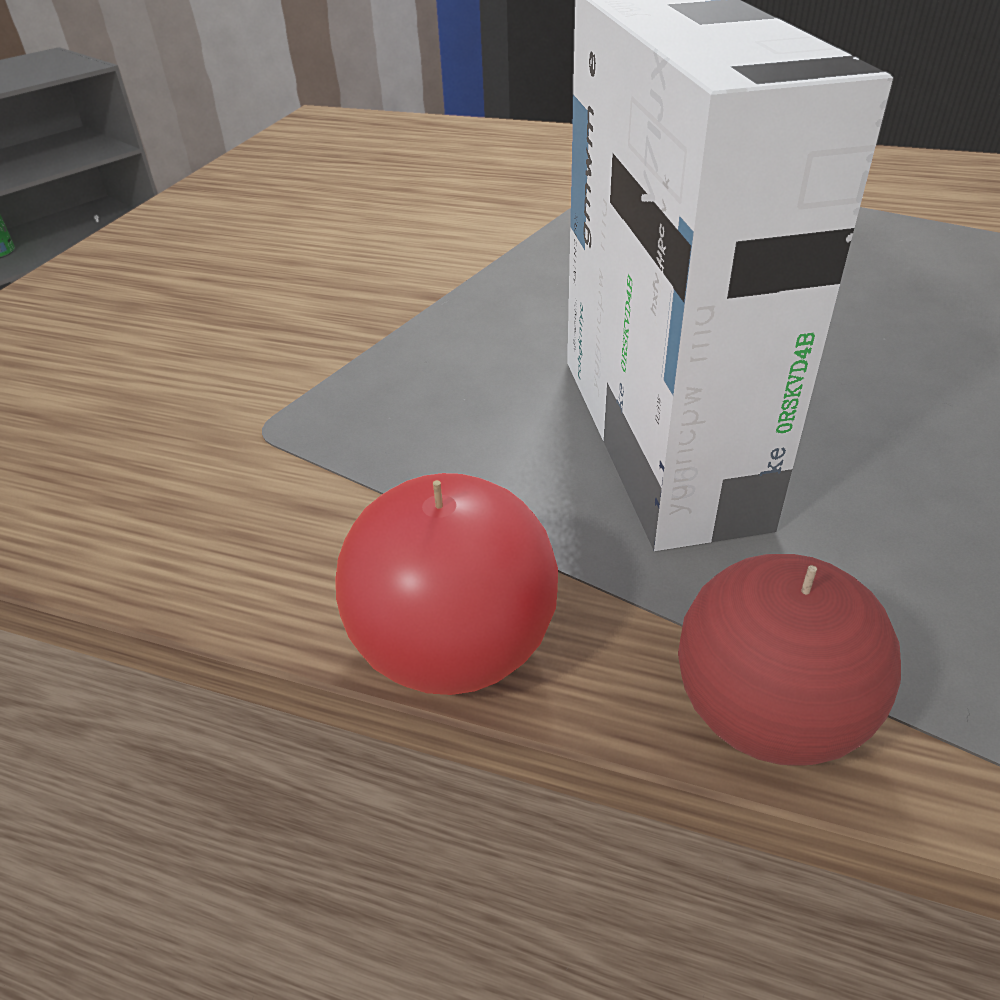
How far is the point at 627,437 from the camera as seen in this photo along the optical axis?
1.232 ft

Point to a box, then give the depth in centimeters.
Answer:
[708,247], 27.0 centimeters

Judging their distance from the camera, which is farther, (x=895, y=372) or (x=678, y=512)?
(x=895, y=372)

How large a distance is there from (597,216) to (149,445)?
0.843 ft

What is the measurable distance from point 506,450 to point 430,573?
164 mm

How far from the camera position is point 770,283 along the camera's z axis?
0.928 ft

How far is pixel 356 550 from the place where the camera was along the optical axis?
280mm

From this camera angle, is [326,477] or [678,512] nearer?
[678,512]

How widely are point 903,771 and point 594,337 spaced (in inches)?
9.16

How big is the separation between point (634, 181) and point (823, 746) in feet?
0.694

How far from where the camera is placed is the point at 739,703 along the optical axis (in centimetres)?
25.2

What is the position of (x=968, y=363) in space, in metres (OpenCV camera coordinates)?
(0.263, -0.077, 0.464)

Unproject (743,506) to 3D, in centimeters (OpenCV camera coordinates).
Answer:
(10.4, 0.3, 35.2)

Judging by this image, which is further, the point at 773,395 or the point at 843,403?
the point at 843,403

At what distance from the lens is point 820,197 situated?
0.265 m

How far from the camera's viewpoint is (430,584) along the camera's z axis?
0.865 ft

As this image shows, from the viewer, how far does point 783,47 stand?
27.1 cm

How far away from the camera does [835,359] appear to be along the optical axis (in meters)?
0.472
